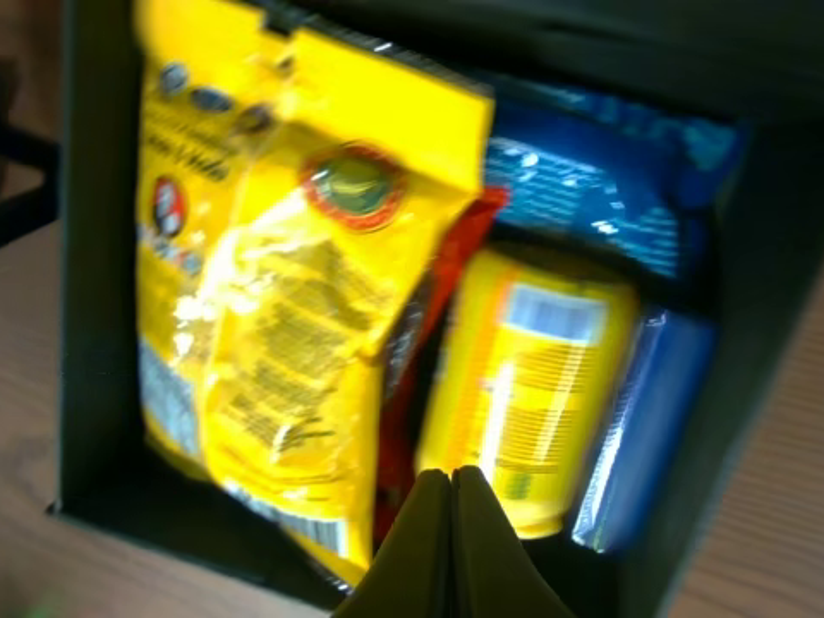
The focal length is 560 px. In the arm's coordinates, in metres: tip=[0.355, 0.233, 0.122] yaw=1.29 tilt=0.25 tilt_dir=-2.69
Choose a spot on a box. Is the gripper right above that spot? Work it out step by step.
Box: pixel (804, 67)
Spot straight below the gripper: (488, 360)
Gap right in the picture ≈ 0.066 m
Gap up in the picture ≈ 0.078 m
Picture right, in the arm's axes = (cos(yaw), sin(yaw)) = (cos(1.29), sin(1.29)) = (0.277, 0.961)
Picture up, in the arm's axes = (-sin(yaw), cos(yaw)) = (-0.961, 0.277)
Move = gap right · picture right + gap up · picture up = 0.066 · (0.277, 0.961) + 0.078 · (-0.961, 0.277) = (-0.057, 0.085) m
Target = tip + move = (0.355, 0.233) + (-0.057, 0.085) = (0.298, 0.318) m
Length of the move = √((-0.057)² + 0.085²) = 0.102 m
Lined up (within 0.02 m)? 0.102 ≥ 0.02, so no
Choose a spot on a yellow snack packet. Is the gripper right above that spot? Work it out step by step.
Yellow snack packet: pixel (366, 174)
Spot straight below the gripper: (488, 360)
Gap right in the picture ≈ -0.030 m
Gap up in the picture ≈ 0.056 m
Picture right, in the arm's axes = (cos(yaw), sin(yaw)) = (cos(1.29), sin(1.29)) = (0.277, 0.961)
Picture up, in the arm's axes = (-sin(yaw), cos(yaw)) = (-0.961, 0.277)
Move = gap right · picture right + gap up · picture up = -0.030 · (0.277, 0.961) + 0.056 · (-0.961, 0.277) = (-0.062, -0.013) m
Target = tip + move = (0.355, 0.233) + (-0.062, -0.013) = (0.293, 0.220) m
Length of the move = √((-0.062)² + (-0.013)²) = 0.063 m
Lined up (within 0.02 m)? 0.063 ≥ 0.02, so no
